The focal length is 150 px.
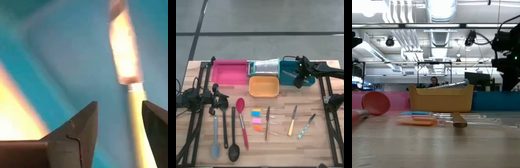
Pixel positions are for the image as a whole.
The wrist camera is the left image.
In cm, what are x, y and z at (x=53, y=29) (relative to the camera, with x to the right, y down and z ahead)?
(-3.3, -6.0, 17.4)

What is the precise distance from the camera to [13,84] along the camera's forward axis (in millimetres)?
177

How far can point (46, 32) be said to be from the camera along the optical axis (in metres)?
0.175

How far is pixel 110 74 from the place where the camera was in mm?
166

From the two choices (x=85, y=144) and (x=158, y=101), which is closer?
(x=85, y=144)

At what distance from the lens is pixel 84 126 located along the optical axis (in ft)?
0.228

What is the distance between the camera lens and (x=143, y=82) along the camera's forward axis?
16.1 centimetres

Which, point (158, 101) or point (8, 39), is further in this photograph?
point (8, 39)

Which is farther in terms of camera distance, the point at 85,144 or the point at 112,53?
the point at 112,53

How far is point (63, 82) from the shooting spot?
0.561ft

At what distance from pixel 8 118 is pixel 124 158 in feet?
0.431

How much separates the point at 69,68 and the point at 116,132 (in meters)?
0.086

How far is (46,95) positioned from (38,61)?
0.038 meters

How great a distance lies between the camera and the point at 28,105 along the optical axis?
0.175 meters

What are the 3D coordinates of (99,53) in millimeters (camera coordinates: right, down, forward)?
(18, -34, 168)

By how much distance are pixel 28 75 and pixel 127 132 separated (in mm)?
123

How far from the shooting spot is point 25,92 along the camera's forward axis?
0.175 meters
